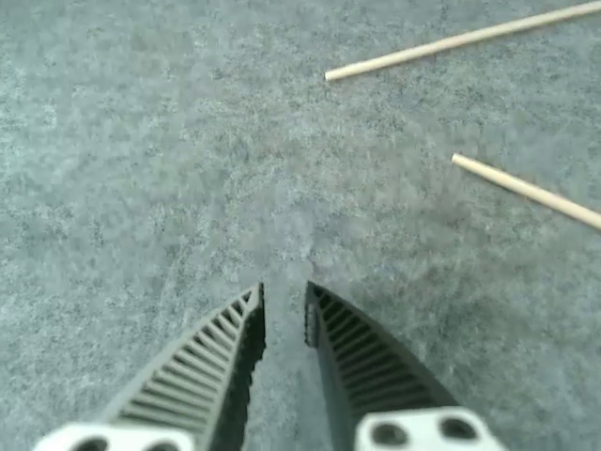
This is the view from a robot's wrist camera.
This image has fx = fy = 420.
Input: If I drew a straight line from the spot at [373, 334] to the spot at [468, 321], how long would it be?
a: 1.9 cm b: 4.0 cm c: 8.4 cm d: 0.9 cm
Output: c
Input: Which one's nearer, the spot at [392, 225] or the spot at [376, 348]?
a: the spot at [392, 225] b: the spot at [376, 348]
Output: b
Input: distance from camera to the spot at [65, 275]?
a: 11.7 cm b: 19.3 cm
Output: b
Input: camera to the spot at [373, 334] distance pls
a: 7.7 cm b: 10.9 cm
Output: b
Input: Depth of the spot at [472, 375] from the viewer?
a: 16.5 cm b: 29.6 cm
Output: a
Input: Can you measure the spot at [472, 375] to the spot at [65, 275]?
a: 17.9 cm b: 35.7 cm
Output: a
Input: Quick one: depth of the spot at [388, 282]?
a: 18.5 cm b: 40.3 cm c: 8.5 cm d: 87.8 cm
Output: a
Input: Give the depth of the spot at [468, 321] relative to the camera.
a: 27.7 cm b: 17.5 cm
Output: b
